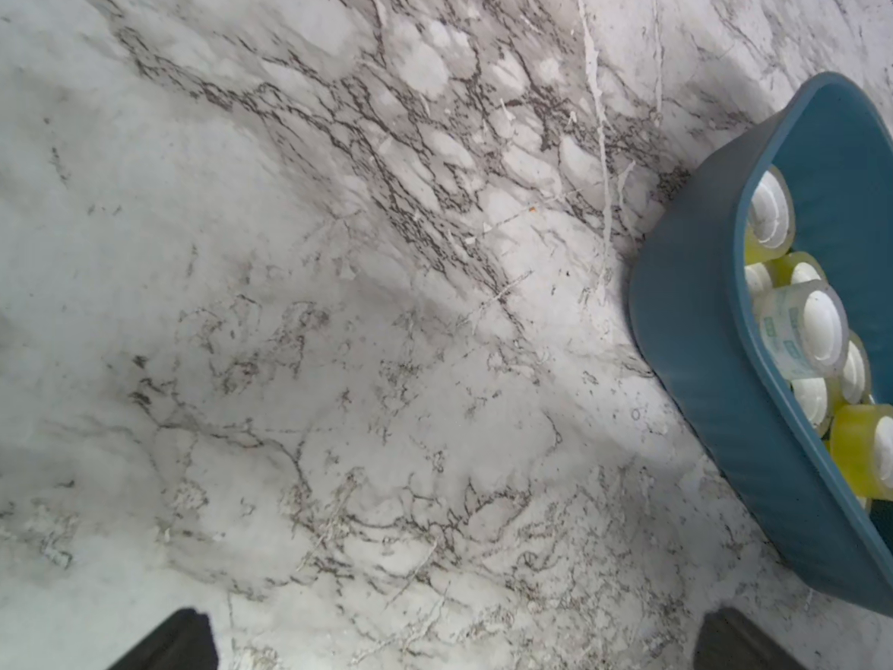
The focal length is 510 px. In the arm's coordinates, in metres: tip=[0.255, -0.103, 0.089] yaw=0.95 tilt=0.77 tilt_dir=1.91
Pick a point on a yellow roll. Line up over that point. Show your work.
Yellow roll: at (868, 427)
Spot straight below the gripper: (324, 542)
Offset right in the image ≈ 0.273 m
Offset up in the image ≈ 0.032 m
Image right, in the arm's axes = (cos(yaw), sin(yaw)) = (cos(0.95), sin(0.95)) = (0.582, 0.813)
Image up, in the arm's axes = (-sin(yaw), cos(yaw)) = (-0.813, 0.582)
Move = offset right · image right + offset up · image up = 0.273 · (0.582, 0.813) + 0.032 · (-0.813, 0.582) = (0.133, 0.241) m
Target = tip + move = (0.255, -0.103) + (0.133, 0.241) = (0.388, 0.138) m
Length of the move = √(0.133² + 0.241²) = 0.275 m
Lined up before moving (within 0.02 m)? 0.275 ≥ 0.02, so no
